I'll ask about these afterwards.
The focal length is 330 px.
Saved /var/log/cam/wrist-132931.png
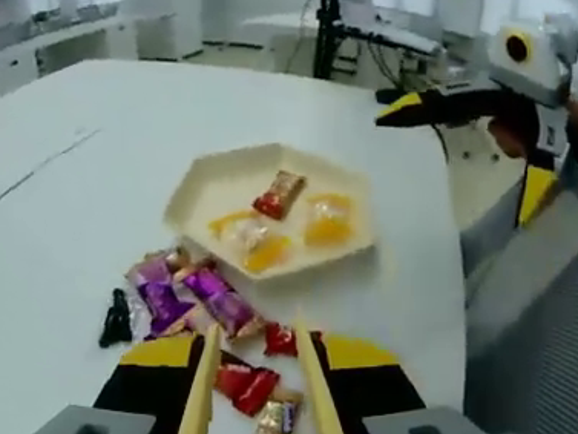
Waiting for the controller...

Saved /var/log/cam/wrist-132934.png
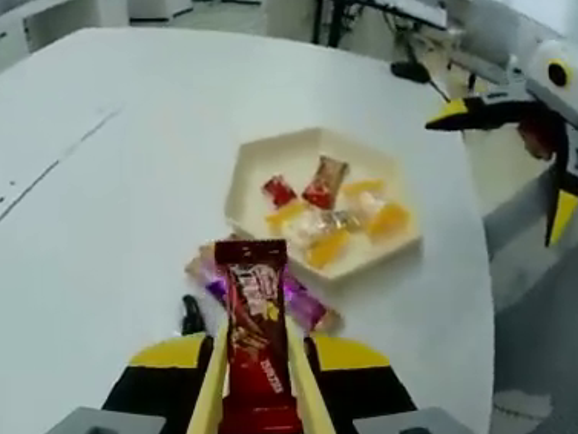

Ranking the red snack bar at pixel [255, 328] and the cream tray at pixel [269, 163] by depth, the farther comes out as the cream tray.
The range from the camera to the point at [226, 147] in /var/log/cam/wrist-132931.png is 460 millimetres.
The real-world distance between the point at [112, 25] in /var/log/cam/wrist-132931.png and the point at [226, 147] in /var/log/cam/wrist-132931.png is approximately 2854 millimetres.
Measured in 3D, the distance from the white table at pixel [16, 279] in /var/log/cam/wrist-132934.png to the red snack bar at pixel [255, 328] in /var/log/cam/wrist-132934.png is 293 millimetres.
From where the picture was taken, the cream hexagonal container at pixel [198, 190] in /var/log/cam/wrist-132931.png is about 354 millimetres away.
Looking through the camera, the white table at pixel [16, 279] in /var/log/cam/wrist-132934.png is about 244 millimetres away.
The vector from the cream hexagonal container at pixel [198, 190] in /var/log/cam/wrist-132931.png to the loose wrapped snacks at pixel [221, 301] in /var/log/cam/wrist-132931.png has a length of 158 millimetres.
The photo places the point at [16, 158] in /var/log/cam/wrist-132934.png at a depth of 364 millimetres.
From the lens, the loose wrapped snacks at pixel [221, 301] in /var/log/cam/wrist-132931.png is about 237 millimetres away.
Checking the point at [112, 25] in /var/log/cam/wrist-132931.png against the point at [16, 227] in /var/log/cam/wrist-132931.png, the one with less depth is the point at [16, 227] in /var/log/cam/wrist-132931.png.
